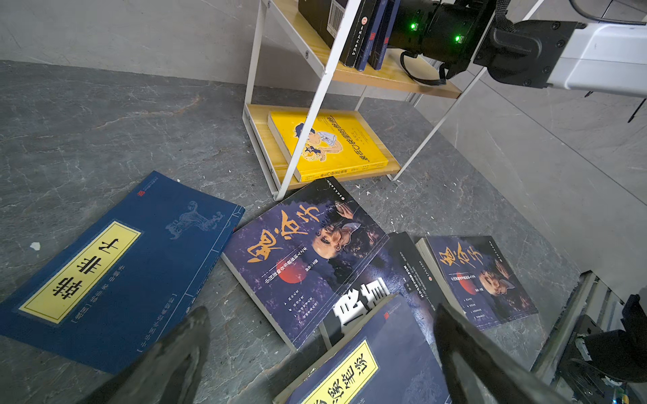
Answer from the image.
**Ranking the objects by how close they appear to the image's bottom edge, closest first, does the dark book at 297,256 rank above the yellow book at 340,150?**
yes

**To nest the navy book at 115,291 onto the dark book at 297,256, which horizontal direction must the navy book at 115,291 move as the camera sees it: left or right?**
right

**Were the yellow book at 340,150 and the yellow label at 68,289 swapped, would the camera then see the yellow book at 340,150 to the left or right of the yellow label at 68,289?**
left

**Would the yellow label at 68,289 be in the half of this photo touching the neighbouring image if the neighbour went on the right?**
no

**For a person standing where the camera is and facing the same way, which hand, left or right, is nearer to the navy book at 115,291?**
left

